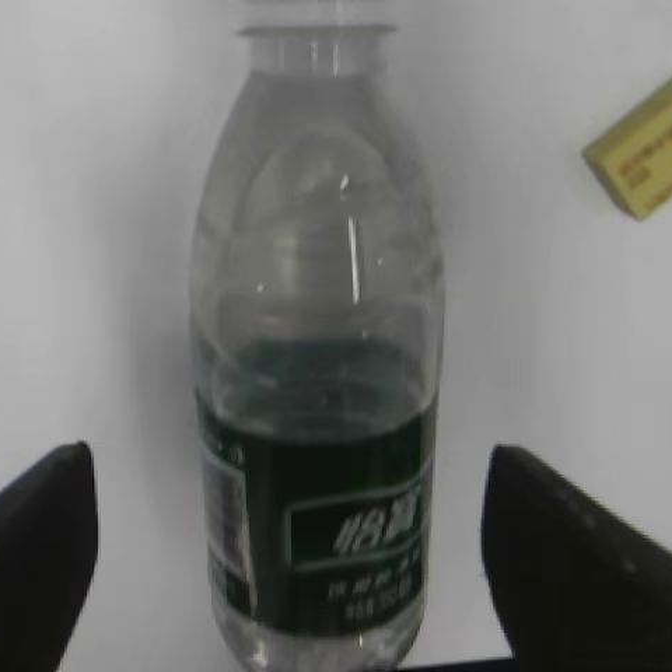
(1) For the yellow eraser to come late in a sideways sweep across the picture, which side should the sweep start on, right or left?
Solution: left
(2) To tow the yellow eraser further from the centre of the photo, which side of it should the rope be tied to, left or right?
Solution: right
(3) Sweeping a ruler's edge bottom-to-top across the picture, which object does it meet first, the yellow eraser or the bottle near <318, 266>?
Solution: the bottle
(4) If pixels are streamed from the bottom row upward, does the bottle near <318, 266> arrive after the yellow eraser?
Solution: no
